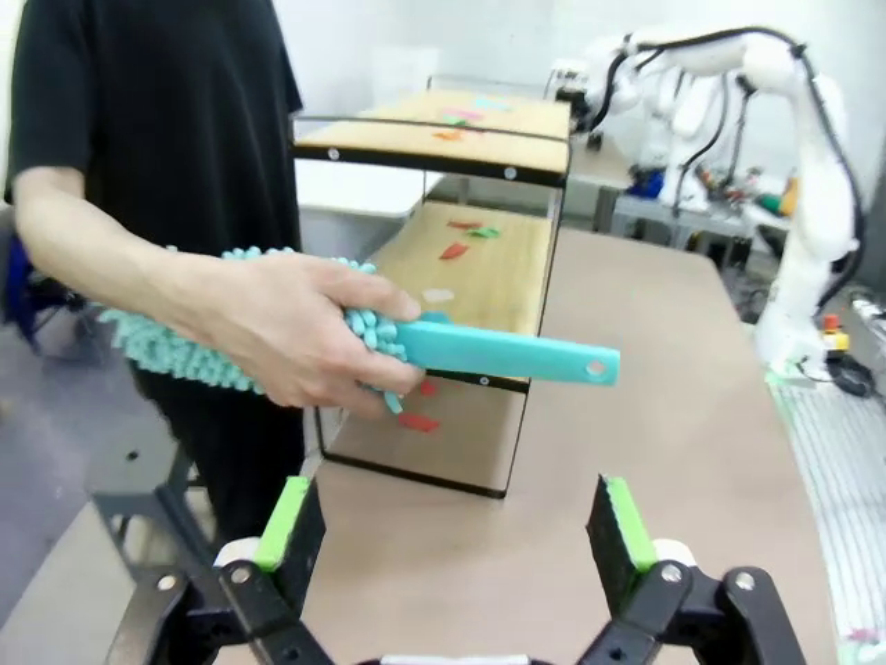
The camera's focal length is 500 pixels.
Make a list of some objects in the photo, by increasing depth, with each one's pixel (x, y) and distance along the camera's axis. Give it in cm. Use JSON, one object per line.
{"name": "red paper scrap", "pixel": [421, 423], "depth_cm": 59.5}
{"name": "white table", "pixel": [346, 209], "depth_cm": 117.6}
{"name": "white table", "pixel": [719, 219], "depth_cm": 184.7}
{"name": "white table", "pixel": [756, 216], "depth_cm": 187.6}

